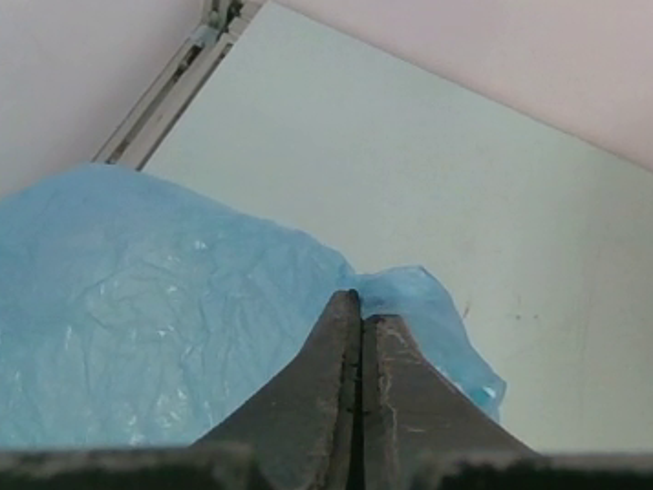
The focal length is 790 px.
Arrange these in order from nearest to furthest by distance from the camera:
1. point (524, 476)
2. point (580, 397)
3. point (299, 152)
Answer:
point (524, 476) → point (580, 397) → point (299, 152)

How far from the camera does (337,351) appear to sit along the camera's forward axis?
0.112m

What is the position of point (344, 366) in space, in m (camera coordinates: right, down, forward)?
(0.003, 0.016, 0.107)

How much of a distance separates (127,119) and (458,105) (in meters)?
0.341

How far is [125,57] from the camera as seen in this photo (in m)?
0.725

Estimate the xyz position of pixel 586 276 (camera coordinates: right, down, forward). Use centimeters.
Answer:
(25.2, 3.1, 74.6)

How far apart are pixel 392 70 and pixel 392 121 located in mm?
73

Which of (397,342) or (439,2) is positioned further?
(439,2)

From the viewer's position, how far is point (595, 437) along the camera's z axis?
64.5 cm

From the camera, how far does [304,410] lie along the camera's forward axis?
9.1cm

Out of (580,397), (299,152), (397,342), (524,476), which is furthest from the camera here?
(299,152)

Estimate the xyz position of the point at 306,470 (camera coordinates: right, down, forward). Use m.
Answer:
(-0.002, 0.020, 0.071)

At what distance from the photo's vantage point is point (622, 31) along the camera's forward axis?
0.730 meters

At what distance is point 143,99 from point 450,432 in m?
0.757

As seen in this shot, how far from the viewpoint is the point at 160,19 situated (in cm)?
76.4

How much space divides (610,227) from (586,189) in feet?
0.160

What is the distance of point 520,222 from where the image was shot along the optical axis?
0.765 m

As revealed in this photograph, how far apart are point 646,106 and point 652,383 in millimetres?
281

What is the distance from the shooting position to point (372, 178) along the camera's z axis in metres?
0.759

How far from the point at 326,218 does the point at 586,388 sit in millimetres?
277

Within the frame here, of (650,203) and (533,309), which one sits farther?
(650,203)

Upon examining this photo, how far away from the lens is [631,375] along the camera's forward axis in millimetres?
697
